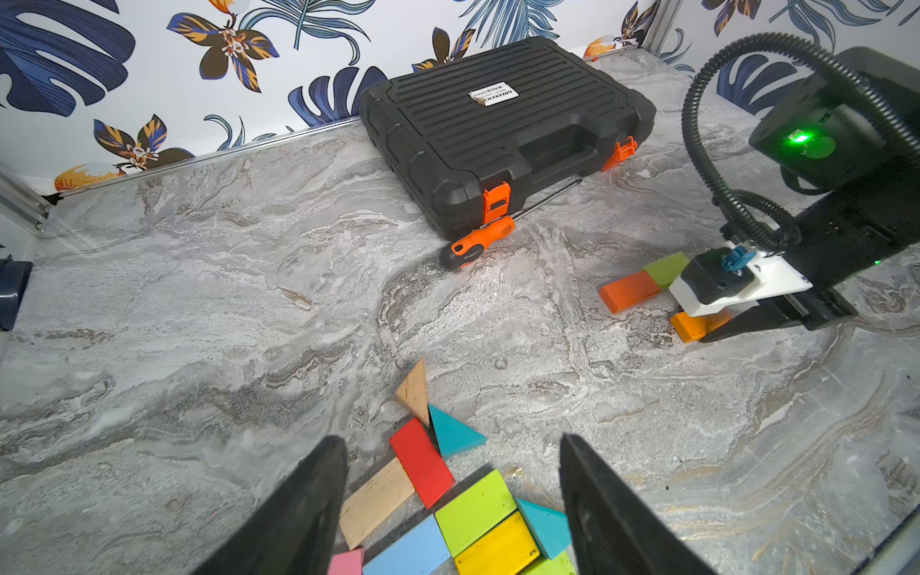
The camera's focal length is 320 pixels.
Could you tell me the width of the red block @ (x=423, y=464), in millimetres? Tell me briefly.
I'd estimate 30 mm.
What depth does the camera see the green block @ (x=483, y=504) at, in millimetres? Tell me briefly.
About 258 mm from the camera.
